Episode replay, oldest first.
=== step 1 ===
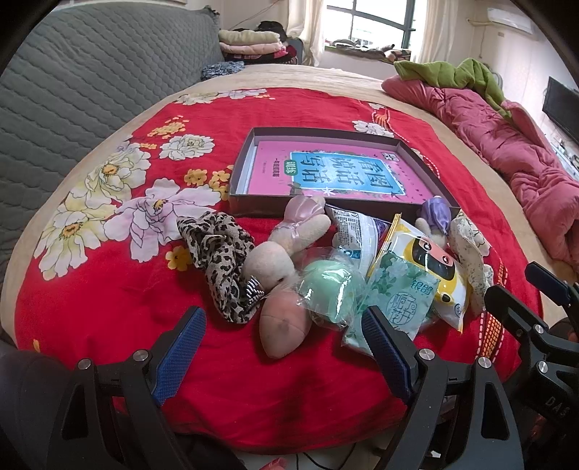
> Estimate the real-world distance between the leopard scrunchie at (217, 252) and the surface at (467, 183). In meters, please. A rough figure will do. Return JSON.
{"estimate_m": 0.51}
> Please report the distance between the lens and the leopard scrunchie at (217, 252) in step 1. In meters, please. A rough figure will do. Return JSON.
{"estimate_m": 0.17}
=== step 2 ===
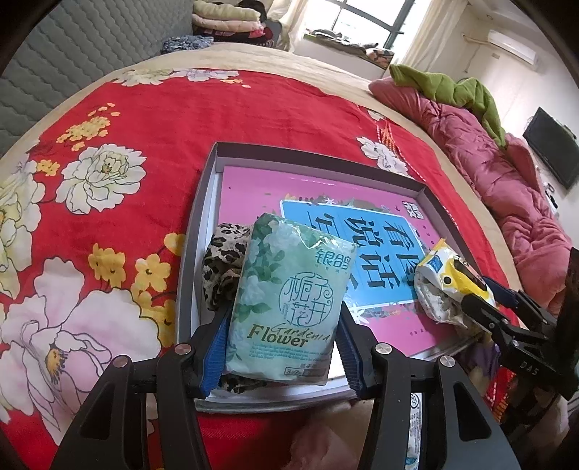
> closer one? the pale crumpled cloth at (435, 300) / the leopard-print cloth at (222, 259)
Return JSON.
{"estimate": "leopard-print cloth"}
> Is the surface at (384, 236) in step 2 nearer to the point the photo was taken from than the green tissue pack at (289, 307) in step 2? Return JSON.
{"estimate": false}
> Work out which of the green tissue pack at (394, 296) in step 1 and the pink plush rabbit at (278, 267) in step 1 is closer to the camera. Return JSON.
{"estimate": "green tissue pack"}
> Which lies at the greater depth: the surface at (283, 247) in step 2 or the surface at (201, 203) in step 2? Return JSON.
{"estimate": "surface at (201, 203) in step 2"}
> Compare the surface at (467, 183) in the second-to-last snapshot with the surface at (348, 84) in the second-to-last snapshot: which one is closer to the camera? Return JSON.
{"estimate": "surface at (467, 183) in the second-to-last snapshot"}
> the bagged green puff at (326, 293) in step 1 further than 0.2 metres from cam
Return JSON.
{"estimate": false}
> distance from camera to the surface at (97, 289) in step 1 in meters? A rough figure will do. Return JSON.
{"estimate_m": 0.17}
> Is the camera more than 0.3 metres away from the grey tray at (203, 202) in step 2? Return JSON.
{"estimate": false}
